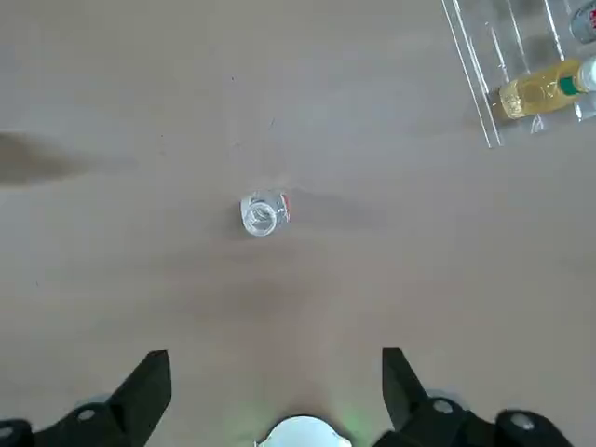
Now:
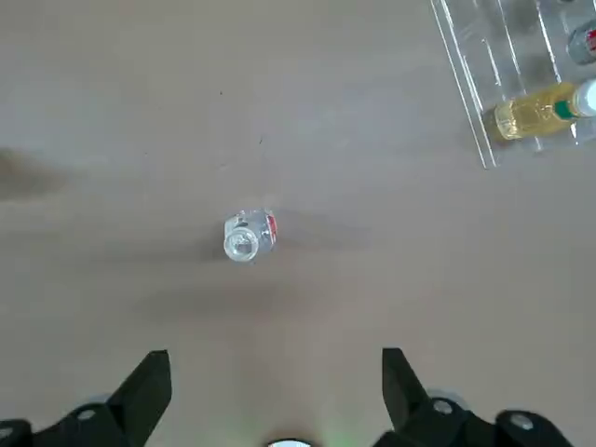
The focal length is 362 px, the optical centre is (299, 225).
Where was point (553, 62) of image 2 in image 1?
[557, 41]
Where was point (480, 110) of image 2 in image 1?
[485, 91]
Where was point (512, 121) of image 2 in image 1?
[517, 100]
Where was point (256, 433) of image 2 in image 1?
[270, 410]
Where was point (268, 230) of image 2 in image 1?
[283, 207]
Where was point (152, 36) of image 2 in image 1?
[164, 21]
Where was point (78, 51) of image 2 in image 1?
[92, 37]
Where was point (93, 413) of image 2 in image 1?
on the gripper
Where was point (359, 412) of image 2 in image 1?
[370, 387]
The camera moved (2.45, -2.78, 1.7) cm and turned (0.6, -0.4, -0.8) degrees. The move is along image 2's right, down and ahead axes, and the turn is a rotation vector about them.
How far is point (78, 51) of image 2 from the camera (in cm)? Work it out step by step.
In image 1: (92, 37)
Lens distortion: small
Corrected for the turn = (92, 37) rotated by (-0.6, 0.4, 0.8) degrees = (99, 40)
Disparity in x = 99 - 78 = 21 px
Pixels from centre = 99 - 299 = -200 px
Depth = (focal length * move right - pixels from centre * move ahead) / disparity = (362 * 2.45 - (-200) * 1.7) / 21 = (886.9 - (-340)) / 21 = 1226.9 / 21 = 58.4 cm
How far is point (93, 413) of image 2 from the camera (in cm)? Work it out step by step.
In image 1: it moves with the camera, so can't triangulate
Estimated depth: about 9.7 cm
